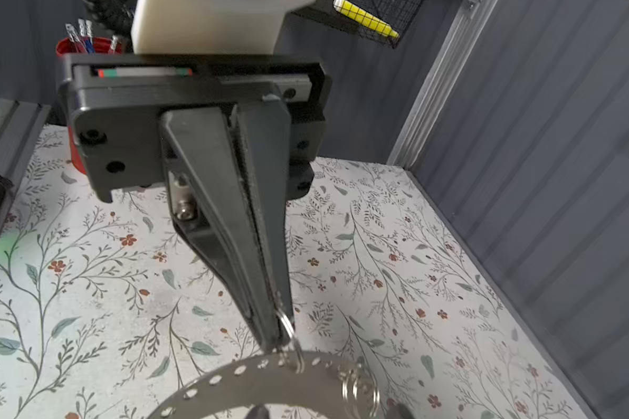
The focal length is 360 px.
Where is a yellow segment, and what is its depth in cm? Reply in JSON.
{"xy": [351, 10], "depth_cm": 50.3}
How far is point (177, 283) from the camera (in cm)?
43.3
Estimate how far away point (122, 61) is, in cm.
12.7
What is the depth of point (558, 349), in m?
0.580
